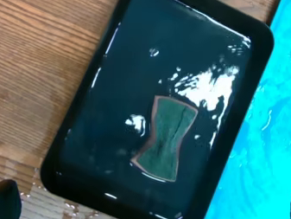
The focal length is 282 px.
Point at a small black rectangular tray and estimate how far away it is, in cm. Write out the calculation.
Position in the image: (130, 52)
Opposite edges: (86, 72), (234, 141)
Span in pixels = √((234 - 86)² + (141 - 72)²) = 163 px
Real span ≈ 19.3 cm
Distance from the camera = focal length × real span / span in pixels = 282 × 19.3 / 163 = 33.4 cm
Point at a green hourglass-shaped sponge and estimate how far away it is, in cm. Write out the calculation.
Position in the image: (166, 138)
Opposite edges: (150, 177), (179, 101)
Span in pixels = √((179 - 150)² + (177 - 101)²) = 81 px
Real span ≈ 9.4 cm
Distance from the camera = focal length × real span / span in pixels = 282 × 9.4 / 81 = 32.7 cm
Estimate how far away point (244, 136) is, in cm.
36.4
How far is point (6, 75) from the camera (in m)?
0.328
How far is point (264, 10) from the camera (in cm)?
37.7
